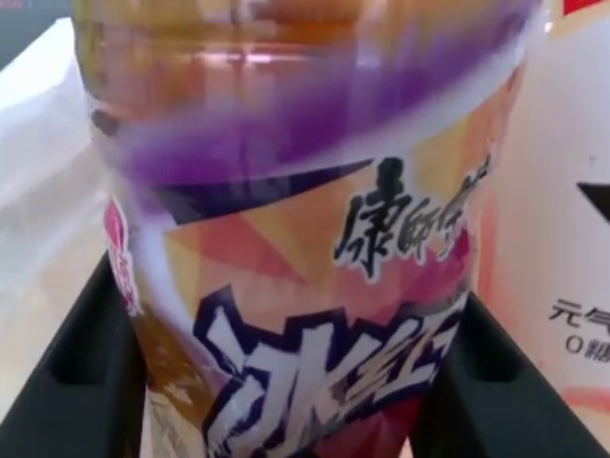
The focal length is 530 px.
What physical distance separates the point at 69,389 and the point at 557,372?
0.102 metres

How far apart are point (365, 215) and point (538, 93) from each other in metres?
0.057

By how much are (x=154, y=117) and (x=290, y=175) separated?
0.056ft

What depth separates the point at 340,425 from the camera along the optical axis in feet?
0.267

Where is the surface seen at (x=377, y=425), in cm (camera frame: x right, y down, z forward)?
(1.1, 3.1, 8.5)

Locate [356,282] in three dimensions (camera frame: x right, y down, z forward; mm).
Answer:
(6, 7, 69)

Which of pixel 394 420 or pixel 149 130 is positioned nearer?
pixel 149 130

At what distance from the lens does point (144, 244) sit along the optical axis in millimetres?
69

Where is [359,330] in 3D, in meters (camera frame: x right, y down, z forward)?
(0.007, 0.014, 0.073)

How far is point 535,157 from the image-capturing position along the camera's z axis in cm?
10.7

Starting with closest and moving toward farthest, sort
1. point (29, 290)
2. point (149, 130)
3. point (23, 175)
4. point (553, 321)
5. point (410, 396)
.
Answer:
1. point (149, 130)
2. point (410, 396)
3. point (553, 321)
4. point (23, 175)
5. point (29, 290)

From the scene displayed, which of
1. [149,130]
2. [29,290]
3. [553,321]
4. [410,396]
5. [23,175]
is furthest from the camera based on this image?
[29,290]

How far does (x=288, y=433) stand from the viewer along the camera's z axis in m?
0.080

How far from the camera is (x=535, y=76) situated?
0.341 ft

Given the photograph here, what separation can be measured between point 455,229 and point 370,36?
0.097ft

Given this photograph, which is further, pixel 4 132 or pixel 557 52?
pixel 4 132

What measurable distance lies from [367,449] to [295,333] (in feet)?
0.099

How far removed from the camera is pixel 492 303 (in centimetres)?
12.8

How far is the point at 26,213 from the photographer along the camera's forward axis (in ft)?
0.507

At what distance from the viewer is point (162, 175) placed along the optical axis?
0.063m

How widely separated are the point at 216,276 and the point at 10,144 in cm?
10.5

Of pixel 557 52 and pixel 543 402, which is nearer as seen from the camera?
pixel 543 402

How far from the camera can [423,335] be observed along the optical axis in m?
0.079
